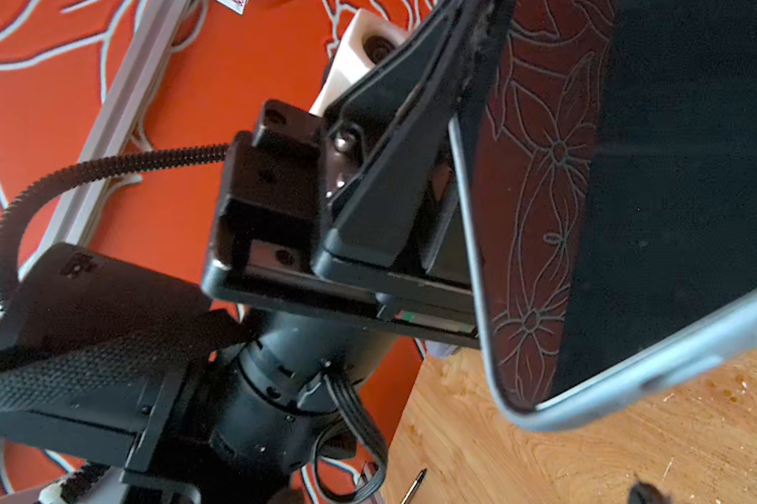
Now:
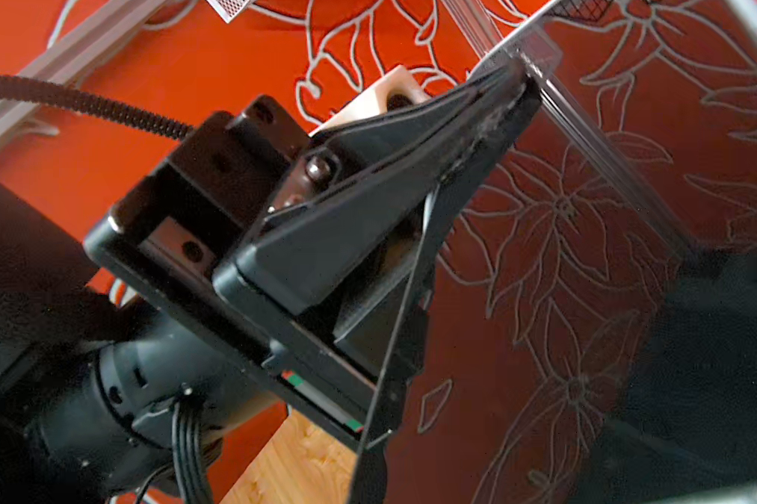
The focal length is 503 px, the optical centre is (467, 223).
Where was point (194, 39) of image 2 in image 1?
[219, 43]
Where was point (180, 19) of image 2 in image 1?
[200, 29]
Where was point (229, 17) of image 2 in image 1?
[241, 7]
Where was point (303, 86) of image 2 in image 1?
[333, 48]
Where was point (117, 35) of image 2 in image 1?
[153, 68]
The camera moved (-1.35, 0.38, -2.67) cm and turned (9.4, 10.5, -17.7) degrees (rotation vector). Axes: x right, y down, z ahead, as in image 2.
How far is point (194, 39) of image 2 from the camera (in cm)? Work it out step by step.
Same point in image 1: (219, 43)
Lens distortion: small, but non-square pixels can throw off triangulation
Depth ≈ 59.3 cm
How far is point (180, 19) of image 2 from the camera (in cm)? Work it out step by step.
Same point in image 1: (200, 29)
Lens distortion: small, but non-square pixels can throw off triangulation
Depth ≈ 58.4 cm
